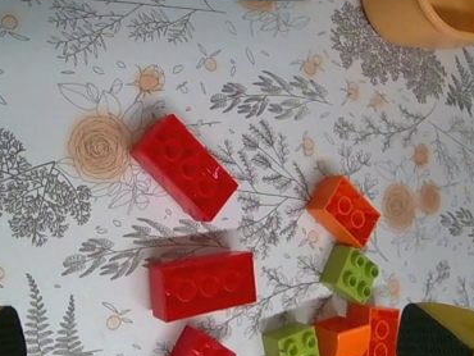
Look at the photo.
Q: how much further forward from fingertips to the loose legos at (203, 284)
A: 6.5 inches
Q: how far is the tilted red brick at (183, 167) away from the gripper tips
A: 8.3 inches
Q: Gripper aimed at the loose legos at (203, 284), within 2 inches? (yes/no)
A: No
